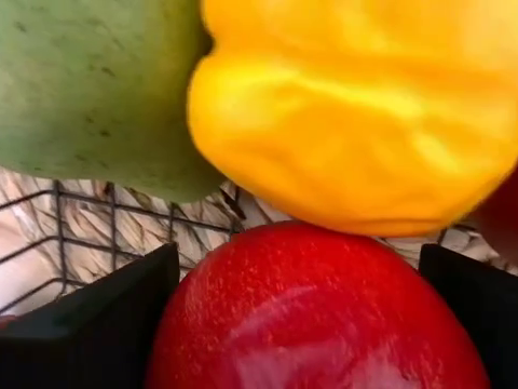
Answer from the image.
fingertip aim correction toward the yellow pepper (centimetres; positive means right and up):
(1, 5)
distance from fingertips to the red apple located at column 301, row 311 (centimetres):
4
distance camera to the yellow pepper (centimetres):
6
